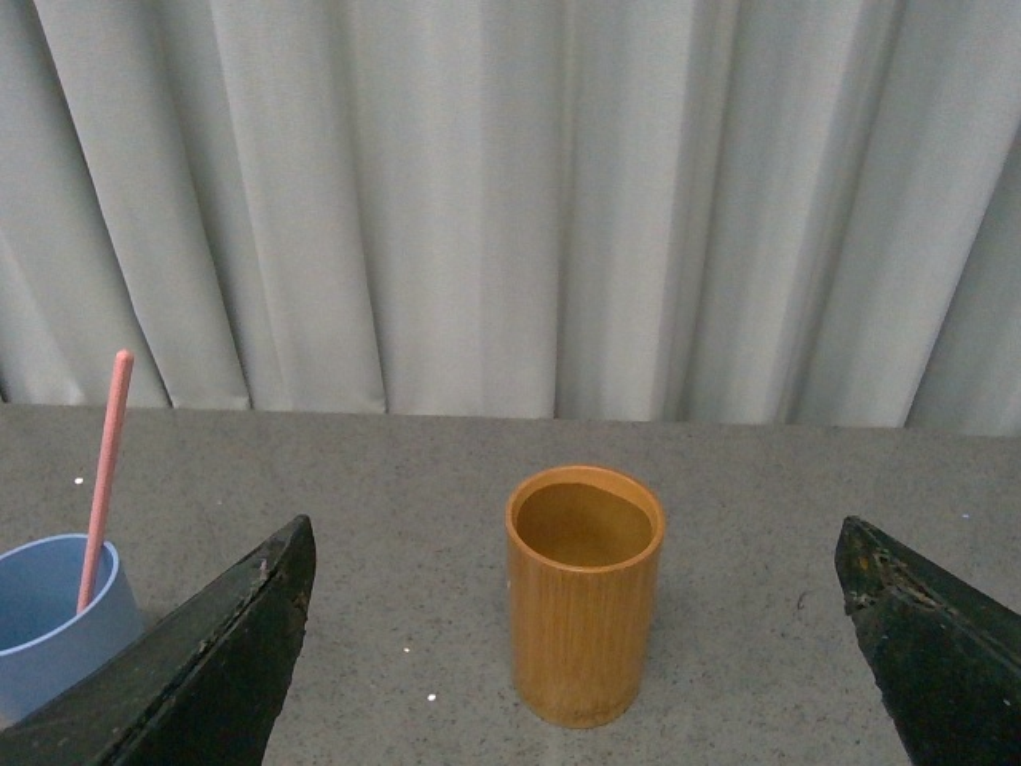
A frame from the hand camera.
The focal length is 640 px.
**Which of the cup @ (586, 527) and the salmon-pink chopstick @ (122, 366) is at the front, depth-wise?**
The salmon-pink chopstick

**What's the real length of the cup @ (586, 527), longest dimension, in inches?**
5.8 in

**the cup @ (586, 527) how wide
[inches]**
2.9 in

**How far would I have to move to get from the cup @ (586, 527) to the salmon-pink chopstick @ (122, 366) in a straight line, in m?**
0.268 m

